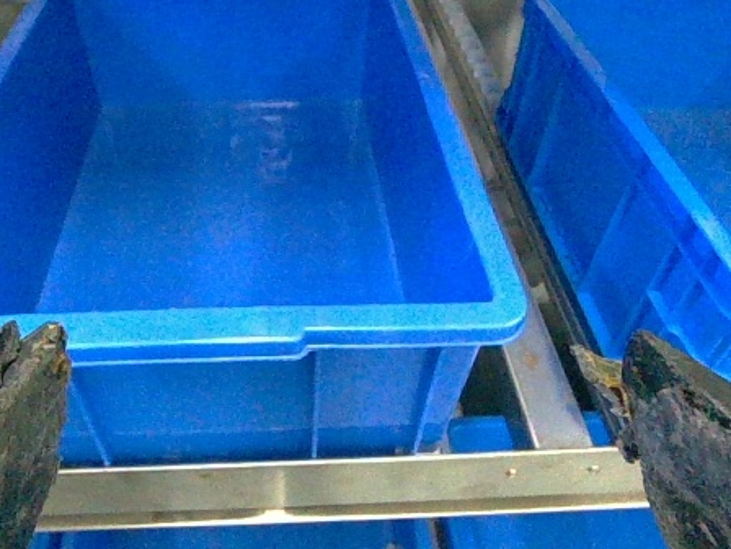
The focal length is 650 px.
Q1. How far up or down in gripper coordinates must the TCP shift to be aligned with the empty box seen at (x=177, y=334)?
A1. It's 141 mm down.

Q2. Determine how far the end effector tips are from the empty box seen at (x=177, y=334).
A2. My estimate: 224 mm.

